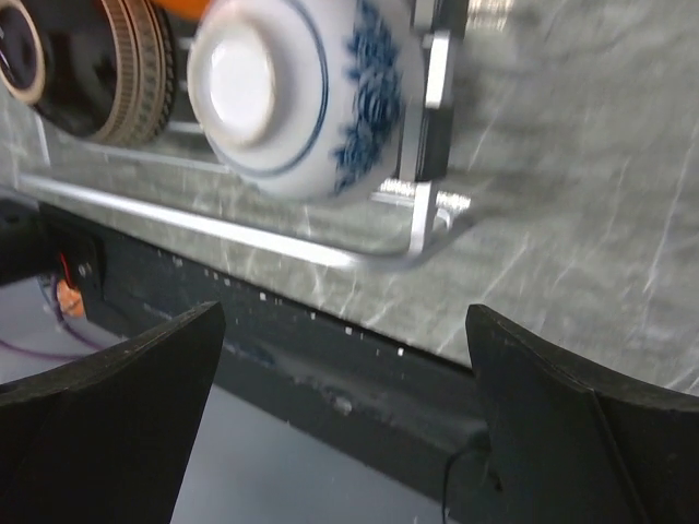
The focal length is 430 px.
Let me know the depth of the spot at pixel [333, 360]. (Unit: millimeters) Approx. 325 millimeters.
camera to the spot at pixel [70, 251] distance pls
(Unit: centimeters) Approx. 46.3 centimeters.
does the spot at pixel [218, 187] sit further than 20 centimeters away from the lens Yes.
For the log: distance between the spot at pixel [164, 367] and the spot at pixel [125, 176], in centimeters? Approx. 34.3 centimeters.
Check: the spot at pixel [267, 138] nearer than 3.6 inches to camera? No.
